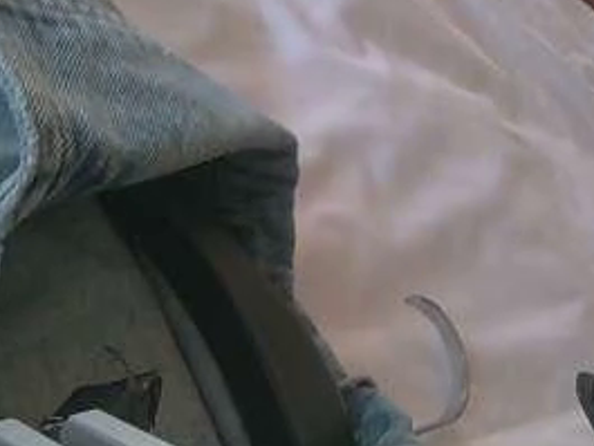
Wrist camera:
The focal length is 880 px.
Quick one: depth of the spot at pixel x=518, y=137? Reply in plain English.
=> Close to 565 mm.
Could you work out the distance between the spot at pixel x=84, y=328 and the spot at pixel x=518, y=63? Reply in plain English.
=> It's about 512 mm.
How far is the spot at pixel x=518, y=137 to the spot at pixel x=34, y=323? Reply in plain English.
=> 403 mm or so.
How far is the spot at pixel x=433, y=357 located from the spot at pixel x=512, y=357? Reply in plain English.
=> About 60 mm apart.
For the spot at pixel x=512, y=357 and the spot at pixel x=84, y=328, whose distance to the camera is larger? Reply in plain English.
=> The farther one is the spot at pixel x=512, y=357.
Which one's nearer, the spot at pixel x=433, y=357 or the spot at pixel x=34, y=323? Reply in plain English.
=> Going with the spot at pixel x=34, y=323.
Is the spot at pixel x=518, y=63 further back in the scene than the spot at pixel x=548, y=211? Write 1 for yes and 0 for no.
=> 1
